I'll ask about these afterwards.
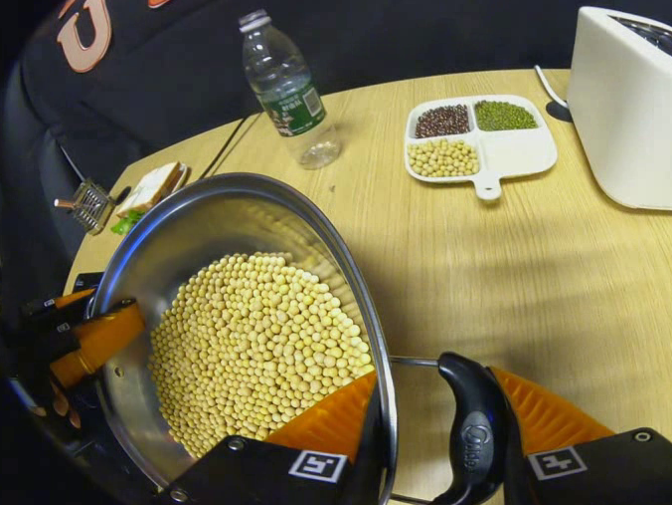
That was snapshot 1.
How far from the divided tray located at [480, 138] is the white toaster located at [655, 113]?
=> ~190 millimeters
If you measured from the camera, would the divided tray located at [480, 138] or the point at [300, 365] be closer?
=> It looks like the point at [300, 365] is nearer.
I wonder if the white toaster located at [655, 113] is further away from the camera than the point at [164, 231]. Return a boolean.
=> false
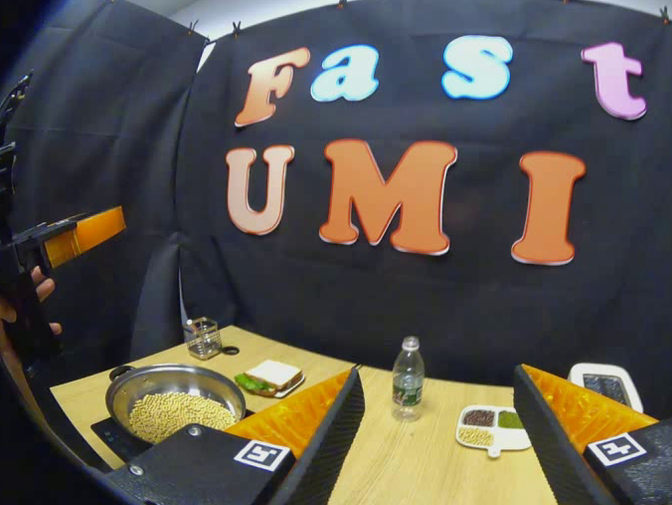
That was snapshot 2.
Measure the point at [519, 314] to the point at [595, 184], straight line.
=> Straight line: 412 millimeters.
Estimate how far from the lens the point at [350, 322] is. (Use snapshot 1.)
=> I'd say 188 millimeters.
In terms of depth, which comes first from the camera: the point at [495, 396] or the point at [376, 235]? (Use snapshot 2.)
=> I'd say the point at [495, 396].
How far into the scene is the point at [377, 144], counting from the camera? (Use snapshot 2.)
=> 785 millimeters from the camera.
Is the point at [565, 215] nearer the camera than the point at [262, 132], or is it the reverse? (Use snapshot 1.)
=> The nearer one is the point at [565, 215].
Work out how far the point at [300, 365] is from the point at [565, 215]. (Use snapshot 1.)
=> approx 251 millimeters
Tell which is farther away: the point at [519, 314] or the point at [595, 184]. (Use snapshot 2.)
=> the point at [519, 314]
